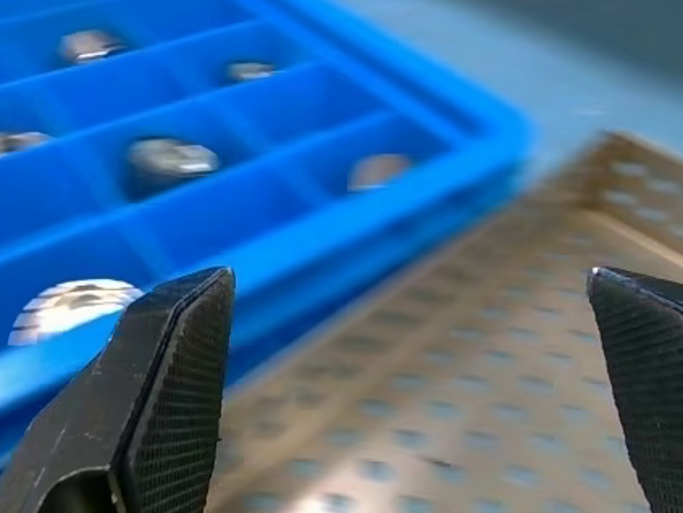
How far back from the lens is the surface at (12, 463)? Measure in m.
0.061 m from the camera.
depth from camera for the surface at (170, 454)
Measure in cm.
About 7.0 cm.
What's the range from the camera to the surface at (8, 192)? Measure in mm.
It's about 212 mm away.
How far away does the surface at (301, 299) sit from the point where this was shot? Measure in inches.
I'd say 6.7 in.
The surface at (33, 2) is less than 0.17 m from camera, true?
no
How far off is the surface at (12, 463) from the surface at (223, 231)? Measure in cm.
I get 15.2 cm.
